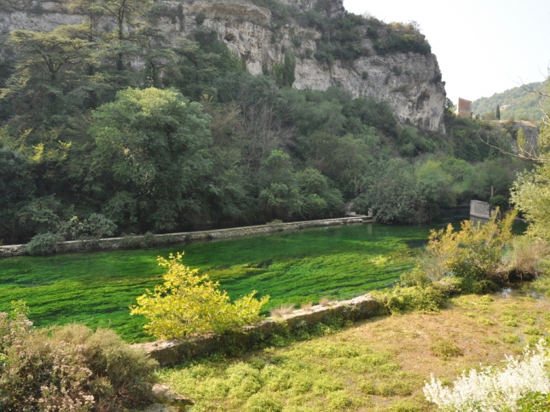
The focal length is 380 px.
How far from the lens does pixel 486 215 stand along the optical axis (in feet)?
104

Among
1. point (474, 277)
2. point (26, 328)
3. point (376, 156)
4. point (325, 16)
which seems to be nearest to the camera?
point (26, 328)

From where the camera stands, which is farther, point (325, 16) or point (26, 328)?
point (325, 16)

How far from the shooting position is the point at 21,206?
17376mm

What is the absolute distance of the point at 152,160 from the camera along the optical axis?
19213mm

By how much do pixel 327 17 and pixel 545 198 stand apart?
52.9 m

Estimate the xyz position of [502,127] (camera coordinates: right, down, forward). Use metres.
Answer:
(40.61, -14.08, 68.44)

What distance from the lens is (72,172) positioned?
1925 cm

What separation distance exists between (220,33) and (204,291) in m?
40.3

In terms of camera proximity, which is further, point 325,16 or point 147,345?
point 325,16

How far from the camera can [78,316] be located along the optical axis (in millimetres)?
8820

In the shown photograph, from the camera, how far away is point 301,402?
15.2 feet

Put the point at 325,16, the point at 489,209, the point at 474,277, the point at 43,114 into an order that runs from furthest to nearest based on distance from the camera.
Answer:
the point at 325,16, the point at 489,209, the point at 43,114, the point at 474,277

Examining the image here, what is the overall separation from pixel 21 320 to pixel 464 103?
266ft

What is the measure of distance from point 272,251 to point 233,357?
11.8 metres

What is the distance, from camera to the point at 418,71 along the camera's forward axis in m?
58.0

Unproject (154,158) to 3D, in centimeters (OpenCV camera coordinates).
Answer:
(-622, -245, 1939)

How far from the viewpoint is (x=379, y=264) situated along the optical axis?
14883mm

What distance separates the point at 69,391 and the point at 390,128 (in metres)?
50.7

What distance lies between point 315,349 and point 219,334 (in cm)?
159

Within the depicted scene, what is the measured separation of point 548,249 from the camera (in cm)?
1118

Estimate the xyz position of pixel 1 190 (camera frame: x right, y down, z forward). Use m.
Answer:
(-12.74, -0.73, 17.28)

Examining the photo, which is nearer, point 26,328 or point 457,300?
point 26,328
